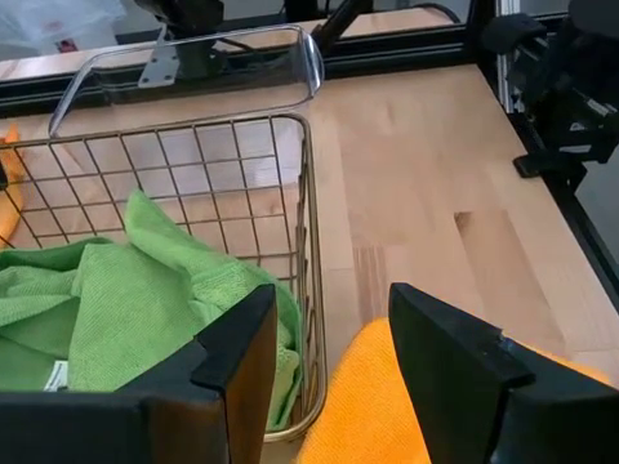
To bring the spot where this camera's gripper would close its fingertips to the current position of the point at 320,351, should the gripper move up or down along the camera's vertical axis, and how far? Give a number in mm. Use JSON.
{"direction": "down", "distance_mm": 32}

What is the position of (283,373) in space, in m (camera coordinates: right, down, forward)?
(-0.014, 0.076, 0.224)

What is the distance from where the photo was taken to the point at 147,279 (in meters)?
0.300

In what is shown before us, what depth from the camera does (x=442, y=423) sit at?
0.076 meters

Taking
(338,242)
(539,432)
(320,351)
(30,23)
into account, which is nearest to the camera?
(539,432)

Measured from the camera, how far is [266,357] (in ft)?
0.290

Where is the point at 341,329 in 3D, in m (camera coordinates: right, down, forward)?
(0.024, 0.075, 0.321)

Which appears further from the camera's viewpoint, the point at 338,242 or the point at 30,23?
the point at 30,23

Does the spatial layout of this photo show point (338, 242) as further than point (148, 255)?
Yes

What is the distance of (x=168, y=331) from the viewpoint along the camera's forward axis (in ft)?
0.926

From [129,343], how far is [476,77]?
19.36 inches

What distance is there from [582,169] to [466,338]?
0.413m

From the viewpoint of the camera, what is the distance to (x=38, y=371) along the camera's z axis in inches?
11.07

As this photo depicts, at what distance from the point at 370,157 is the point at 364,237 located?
11.0cm

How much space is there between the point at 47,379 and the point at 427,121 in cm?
43.6

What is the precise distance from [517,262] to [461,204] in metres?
0.075

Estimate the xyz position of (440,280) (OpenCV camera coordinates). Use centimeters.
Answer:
(10.6, 3.9, 34.3)

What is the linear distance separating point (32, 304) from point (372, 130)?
36.7 cm

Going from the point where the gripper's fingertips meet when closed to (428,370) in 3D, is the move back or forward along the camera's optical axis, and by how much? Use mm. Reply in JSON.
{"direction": "back", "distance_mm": 28}

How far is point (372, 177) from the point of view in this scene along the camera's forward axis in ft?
1.402

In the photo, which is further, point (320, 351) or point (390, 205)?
point (390, 205)

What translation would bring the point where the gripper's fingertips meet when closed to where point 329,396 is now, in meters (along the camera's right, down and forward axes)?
(0.006, 0.077, 0.136)

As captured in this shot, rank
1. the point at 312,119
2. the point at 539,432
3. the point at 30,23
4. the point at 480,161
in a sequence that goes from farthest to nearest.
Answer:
1. the point at 30,23
2. the point at 312,119
3. the point at 480,161
4. the point at 539,432

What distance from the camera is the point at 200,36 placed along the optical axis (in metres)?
0.523

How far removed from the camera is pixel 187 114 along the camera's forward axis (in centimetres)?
53.1

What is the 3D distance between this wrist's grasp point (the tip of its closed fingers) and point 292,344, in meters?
0.147

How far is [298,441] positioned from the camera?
0.891ft
